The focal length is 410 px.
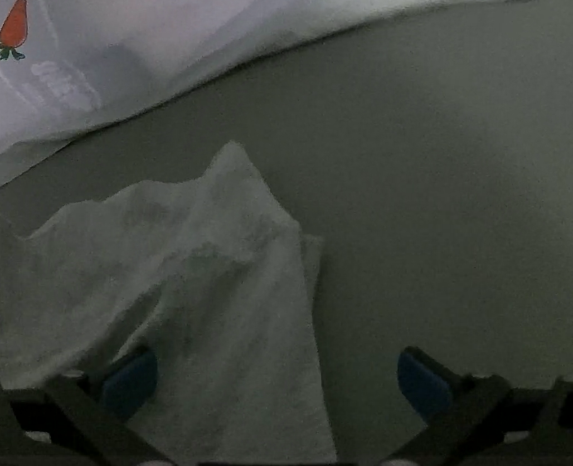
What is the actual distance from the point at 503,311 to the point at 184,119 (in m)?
0.308

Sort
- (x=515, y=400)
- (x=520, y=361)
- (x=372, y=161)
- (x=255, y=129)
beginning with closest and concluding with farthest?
1. (x=515, y=400)
2. (x=520, y=361)
3. (x=372, y=161)
4. (x=255, y=129)

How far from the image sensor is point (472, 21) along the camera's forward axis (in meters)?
0.303

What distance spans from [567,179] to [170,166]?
28.6 cm

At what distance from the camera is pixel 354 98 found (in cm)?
29.2

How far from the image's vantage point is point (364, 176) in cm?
24.6

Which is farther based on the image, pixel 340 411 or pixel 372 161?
pixel 372 161

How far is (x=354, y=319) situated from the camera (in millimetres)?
196

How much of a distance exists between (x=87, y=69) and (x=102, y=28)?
5.4 centimetres

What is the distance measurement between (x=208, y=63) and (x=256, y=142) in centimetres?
14.0

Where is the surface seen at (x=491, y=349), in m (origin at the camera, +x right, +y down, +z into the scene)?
(0.091, 0.051, 0.162)

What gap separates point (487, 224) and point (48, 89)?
446mm

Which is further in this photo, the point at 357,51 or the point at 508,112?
the point at 357,51

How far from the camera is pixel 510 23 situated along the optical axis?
28.5 centimetres

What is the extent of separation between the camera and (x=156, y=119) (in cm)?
38.7

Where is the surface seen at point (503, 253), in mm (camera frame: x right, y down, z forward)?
(107, 9, 185)

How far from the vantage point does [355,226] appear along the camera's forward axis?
227 mm

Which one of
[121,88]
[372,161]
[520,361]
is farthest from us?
[121,88]

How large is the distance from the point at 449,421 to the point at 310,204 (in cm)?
18.8

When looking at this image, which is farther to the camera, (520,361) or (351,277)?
(351,277)

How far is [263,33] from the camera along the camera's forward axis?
364 mm

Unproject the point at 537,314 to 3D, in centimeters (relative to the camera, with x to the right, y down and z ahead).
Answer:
(11.4, 3.6, 16.2)

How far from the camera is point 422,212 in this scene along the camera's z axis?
21.7 cm
